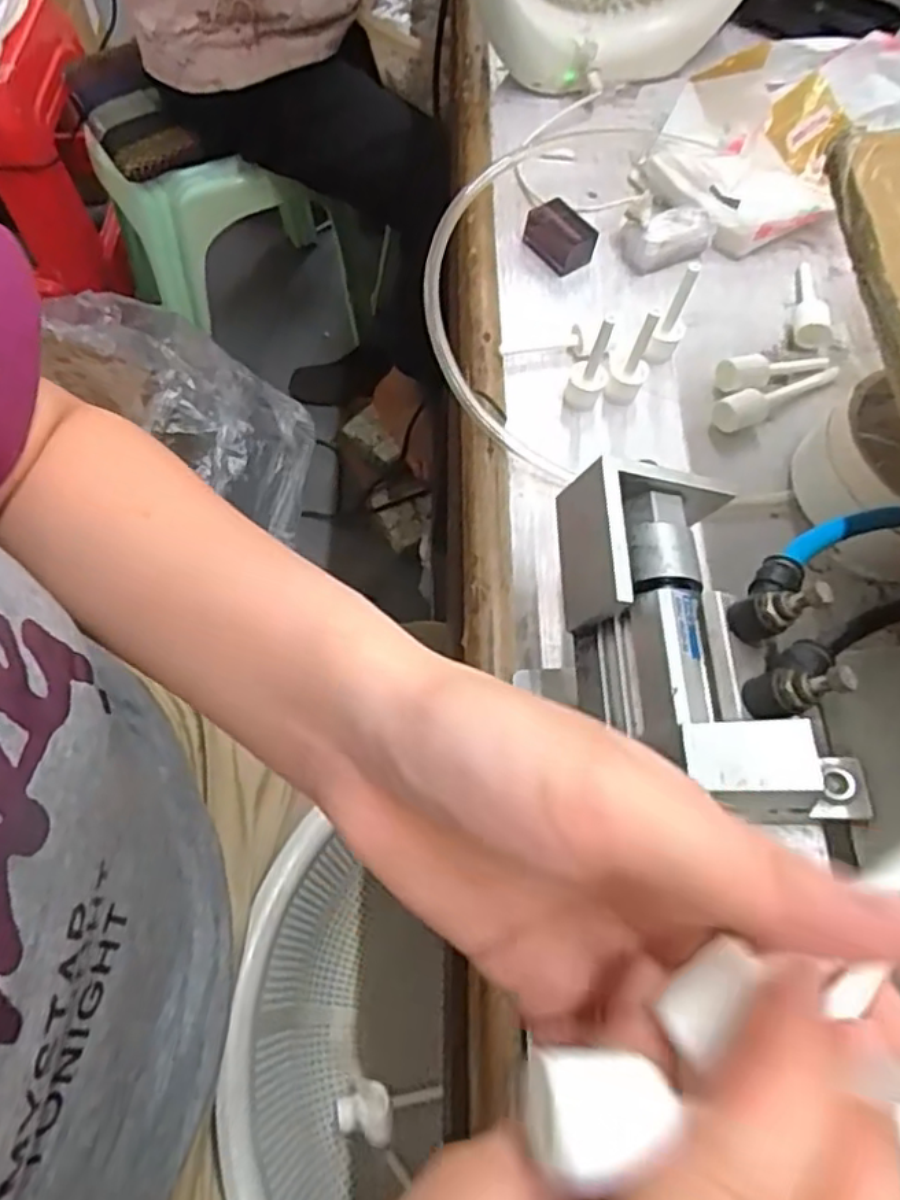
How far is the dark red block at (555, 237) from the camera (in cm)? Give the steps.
Edges: (529, 210), (587, 265)
Real size ~ 4.8 cm
Size in pixels = sqrt((587 - 529)**2 + (265 - 210)**2) = 80 px
Focal length ~ 790 px
Depth = focal length * real size / size in pixels = 790 * 4.8 / 80 = 47.4 cm
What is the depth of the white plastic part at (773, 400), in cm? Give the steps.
Edges: (710, 414), (836, 379)
Real size ~ 6.9 cm
Size in pixels = sqrt((836 - 710)**2 + (414 - 379)**2) = 131 px
Depth = focal length * real size / size in pixels = 790 * 6.9 / 131 = 41.6 cm
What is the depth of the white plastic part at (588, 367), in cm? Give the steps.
Edges: (608, 317), (577, 410)
Real size ~ 5.0 cm
Size in pixels = sqrt((608 - 577)**2 + (410 - 317)**2) = 98 px
Depth = focal length * real size / size in pixels = 790 * 5.0 / 98 = 40.3 cm
